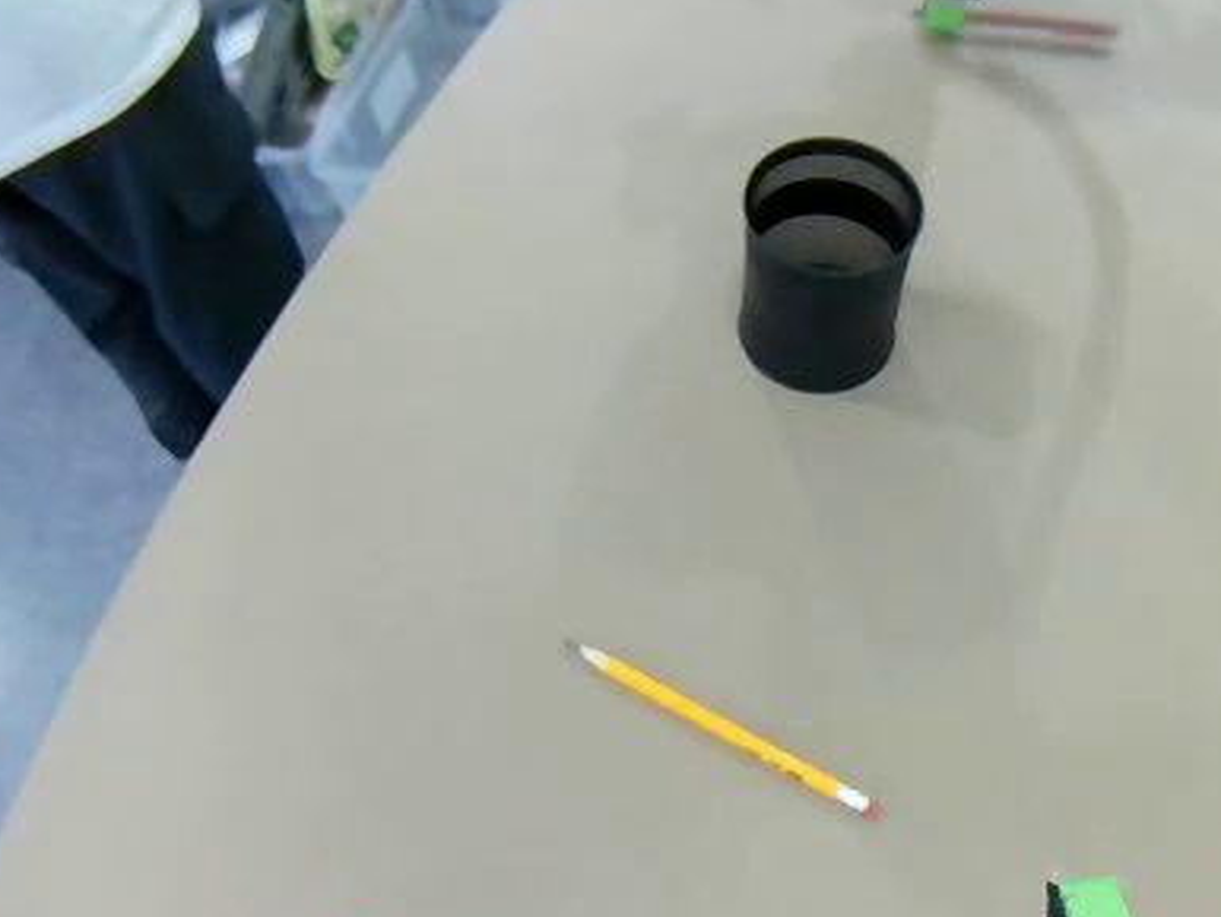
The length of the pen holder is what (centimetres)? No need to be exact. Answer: 12
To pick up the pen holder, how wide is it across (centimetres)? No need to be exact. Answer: 7
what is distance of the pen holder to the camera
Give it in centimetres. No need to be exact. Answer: 55
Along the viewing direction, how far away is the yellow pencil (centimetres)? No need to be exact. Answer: 52
